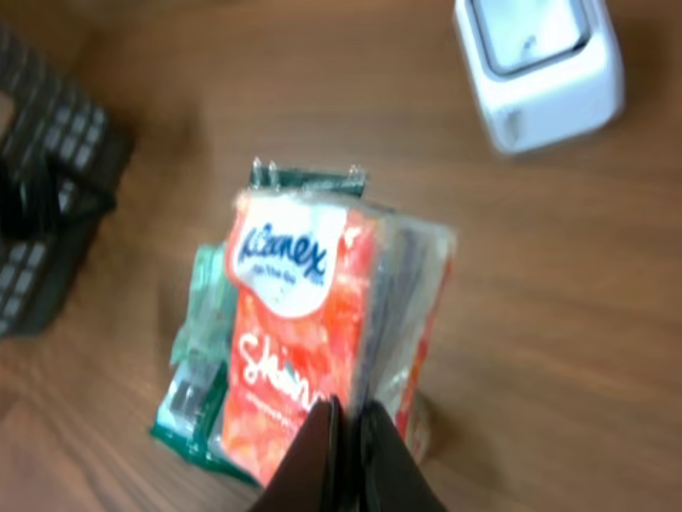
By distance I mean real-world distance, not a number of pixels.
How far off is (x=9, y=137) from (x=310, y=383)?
2.000 ft

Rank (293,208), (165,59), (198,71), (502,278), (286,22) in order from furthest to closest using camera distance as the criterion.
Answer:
(165,59)
(198,71)
(286,22)
(502,278)
(293,208)

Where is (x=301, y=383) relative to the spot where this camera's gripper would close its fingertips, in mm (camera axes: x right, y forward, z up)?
(-10, 10, 6)

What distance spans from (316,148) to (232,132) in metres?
0.139

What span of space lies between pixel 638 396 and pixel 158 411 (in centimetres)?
40.1

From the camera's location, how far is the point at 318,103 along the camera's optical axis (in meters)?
0.511

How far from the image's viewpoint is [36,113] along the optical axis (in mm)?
569

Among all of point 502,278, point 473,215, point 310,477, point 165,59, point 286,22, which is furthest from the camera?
point 165,59

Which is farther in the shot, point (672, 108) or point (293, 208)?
point (672, 108)

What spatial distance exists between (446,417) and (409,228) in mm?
270

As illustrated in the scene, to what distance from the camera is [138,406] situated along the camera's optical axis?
0.482 m

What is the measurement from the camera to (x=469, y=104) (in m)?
0.413

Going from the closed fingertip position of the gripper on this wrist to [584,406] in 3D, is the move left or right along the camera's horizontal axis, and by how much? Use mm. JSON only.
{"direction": "right", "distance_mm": 155}

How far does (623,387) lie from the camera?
28.4cm

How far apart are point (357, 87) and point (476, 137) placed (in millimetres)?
156

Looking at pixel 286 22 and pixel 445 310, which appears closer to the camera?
pixel 445 310

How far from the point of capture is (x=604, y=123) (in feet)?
1.114

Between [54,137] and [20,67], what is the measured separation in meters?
0.085

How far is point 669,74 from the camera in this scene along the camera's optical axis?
33.6 centimetres

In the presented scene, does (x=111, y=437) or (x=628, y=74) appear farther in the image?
(x=111, y=437)

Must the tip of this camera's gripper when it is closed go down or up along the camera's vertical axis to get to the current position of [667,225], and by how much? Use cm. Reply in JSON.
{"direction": "up", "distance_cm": 5.5}

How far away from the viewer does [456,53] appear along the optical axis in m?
0.441

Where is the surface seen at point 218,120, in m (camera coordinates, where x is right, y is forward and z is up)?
(-0.157, 0.591, 0.174)

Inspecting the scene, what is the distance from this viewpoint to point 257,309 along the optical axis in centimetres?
11.3

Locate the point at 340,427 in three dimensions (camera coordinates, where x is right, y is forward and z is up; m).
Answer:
(0.000, 0.087, -0.032)

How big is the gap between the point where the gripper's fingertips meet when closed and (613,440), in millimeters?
258

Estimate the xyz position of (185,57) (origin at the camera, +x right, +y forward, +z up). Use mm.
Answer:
(-232, 689, 296)
